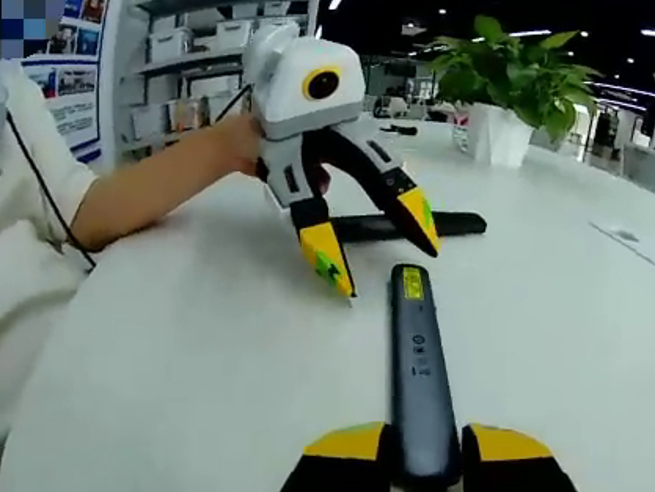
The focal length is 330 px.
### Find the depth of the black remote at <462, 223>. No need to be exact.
29 cm

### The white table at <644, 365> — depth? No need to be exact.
12 cm

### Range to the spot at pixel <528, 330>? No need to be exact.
16 cm

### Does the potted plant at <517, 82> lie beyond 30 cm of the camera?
yes

